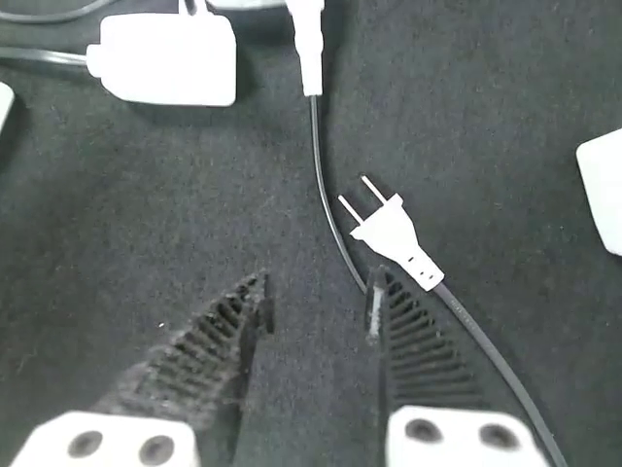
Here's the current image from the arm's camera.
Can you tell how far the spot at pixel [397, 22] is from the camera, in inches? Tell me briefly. Along the camera's viewing axis, the spot at pixel [397, 22] is 7.3in out.
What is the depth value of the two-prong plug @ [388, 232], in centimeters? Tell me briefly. Relative to the camera, the two-prong plug @ [388, 232] sits at a depth of 18.0cm.
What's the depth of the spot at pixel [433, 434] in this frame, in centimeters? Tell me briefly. The spot at pixel [433, 434] appears at a camera distance of 7.6cm.
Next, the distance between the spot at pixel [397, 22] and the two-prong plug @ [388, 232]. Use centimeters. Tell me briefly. The spot at pixel [397, 22] and the two-prong plug @ [388, 232] are 8.7cm apart.
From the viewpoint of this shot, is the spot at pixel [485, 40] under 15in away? yes
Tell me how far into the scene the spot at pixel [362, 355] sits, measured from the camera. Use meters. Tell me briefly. The spot at pixel [362, 355] has a depth from the camera of 0.191m.
